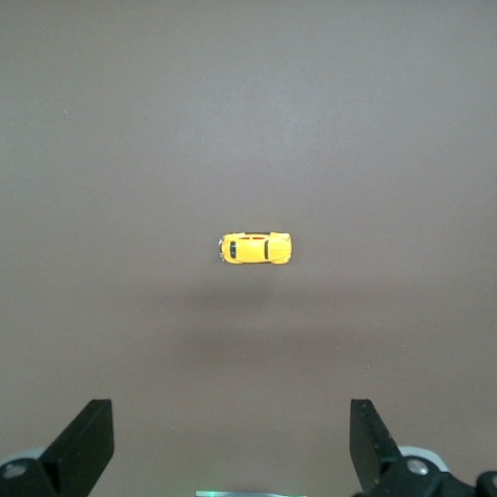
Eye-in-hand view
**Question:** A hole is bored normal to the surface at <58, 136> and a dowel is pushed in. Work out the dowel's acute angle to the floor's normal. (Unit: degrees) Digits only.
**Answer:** 0

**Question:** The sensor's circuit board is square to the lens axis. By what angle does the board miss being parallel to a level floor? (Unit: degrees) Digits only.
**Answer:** 9

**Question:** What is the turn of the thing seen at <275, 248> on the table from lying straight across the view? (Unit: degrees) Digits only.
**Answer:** 0

